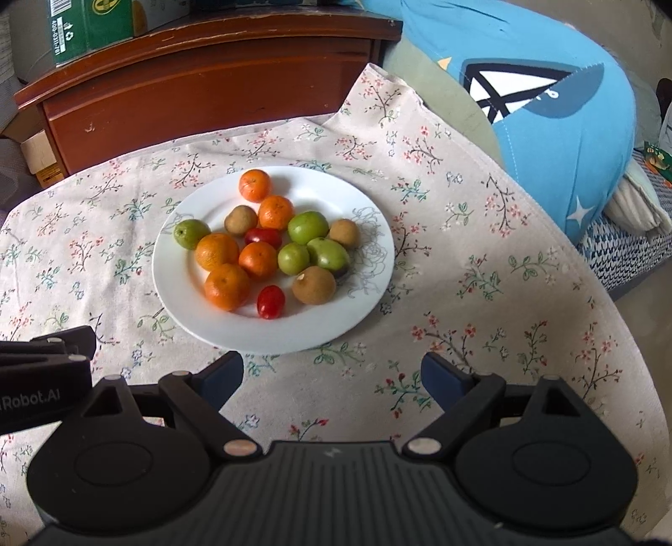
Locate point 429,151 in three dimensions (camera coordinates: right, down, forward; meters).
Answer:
(0.100, -0.134, 0.291)

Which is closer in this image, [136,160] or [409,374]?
[409,374]

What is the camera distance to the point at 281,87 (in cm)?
33.4

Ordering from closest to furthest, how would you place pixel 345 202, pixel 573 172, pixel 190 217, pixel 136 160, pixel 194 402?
pixel 194 402 → pixel 573 172 → pixel 190 217 → pixel 345 202 → pixel 136 160

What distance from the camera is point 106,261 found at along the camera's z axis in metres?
0.240

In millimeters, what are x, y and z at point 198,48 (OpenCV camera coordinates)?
(-148, -260, 252)

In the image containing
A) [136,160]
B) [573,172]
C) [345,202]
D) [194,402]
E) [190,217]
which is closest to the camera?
[194,402]

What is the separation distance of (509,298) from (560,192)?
4.03 inches

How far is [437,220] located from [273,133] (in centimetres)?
23.5

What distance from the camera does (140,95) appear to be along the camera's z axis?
10.63 inches

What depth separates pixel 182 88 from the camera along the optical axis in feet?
0.945

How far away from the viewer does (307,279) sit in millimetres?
215

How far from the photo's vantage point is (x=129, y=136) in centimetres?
30.7

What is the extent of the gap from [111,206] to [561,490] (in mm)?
403

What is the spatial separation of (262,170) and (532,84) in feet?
0.819

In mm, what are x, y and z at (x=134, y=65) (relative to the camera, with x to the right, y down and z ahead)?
(-221, -244, 234)

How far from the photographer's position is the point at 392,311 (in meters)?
0.236

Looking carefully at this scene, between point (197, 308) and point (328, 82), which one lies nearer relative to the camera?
point (197, 308)

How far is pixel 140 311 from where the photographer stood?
21.9 centimetres

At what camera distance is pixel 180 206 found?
268 mm

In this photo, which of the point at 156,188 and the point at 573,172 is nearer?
the point at 573,172

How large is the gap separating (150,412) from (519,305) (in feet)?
0.873

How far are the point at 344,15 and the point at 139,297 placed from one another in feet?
1.195
